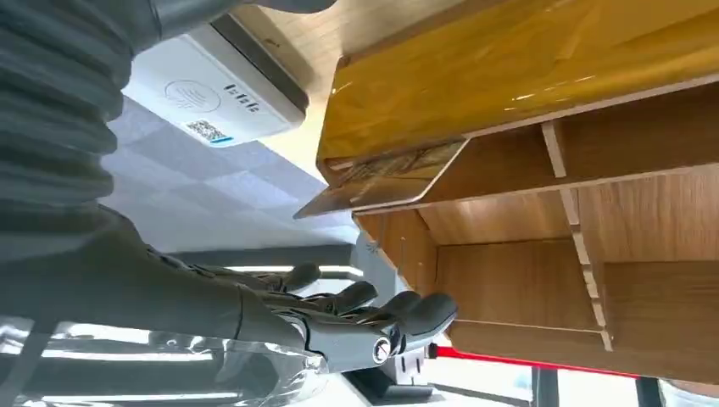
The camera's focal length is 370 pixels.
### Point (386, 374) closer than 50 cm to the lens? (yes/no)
no

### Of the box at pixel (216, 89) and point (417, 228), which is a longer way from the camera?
point (417, 228)

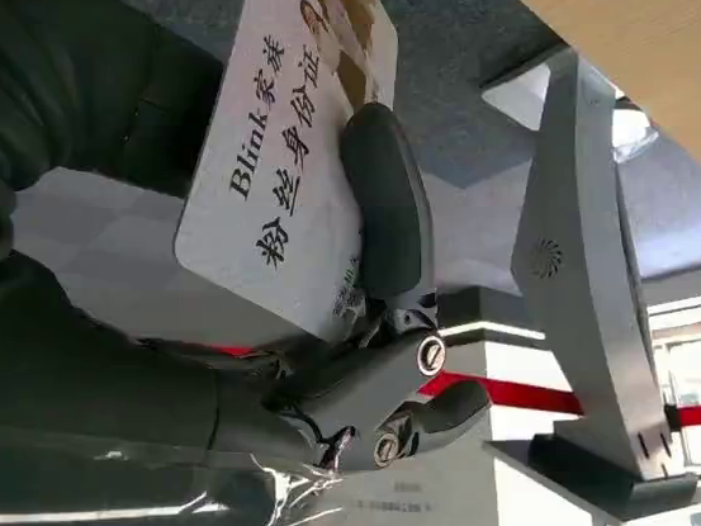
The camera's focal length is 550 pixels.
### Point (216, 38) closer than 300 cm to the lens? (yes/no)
yes

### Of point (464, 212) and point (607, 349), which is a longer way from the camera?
point (464, 212)

